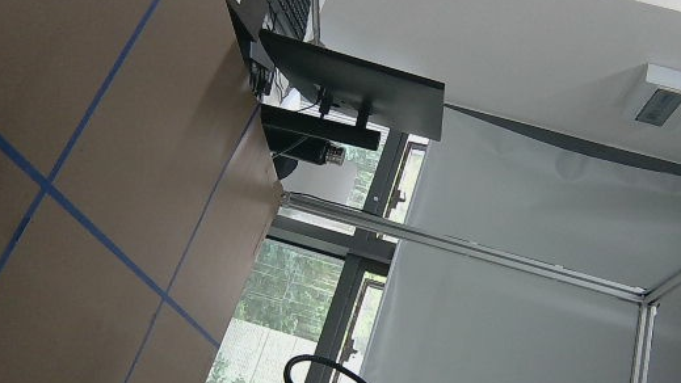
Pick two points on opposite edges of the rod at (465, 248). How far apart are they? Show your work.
Real span ≈ 88.0 cm
Endpoints: (282, 197), (642, 298)
Apparent span = √((642 - 282)² + (298 - 197)²) = 374 px
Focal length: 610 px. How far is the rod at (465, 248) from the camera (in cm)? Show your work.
Depth = focal length · real span / apparent span = 610 · 88.0 / 374 = 143.5 cm
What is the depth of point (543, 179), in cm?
299.8
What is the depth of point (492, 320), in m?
2.714
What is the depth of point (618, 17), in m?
2.263
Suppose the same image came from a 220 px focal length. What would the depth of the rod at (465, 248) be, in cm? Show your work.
Depth = focal length · real span / apparent span = 220 · 88.0 / 374 = 51.8 cm
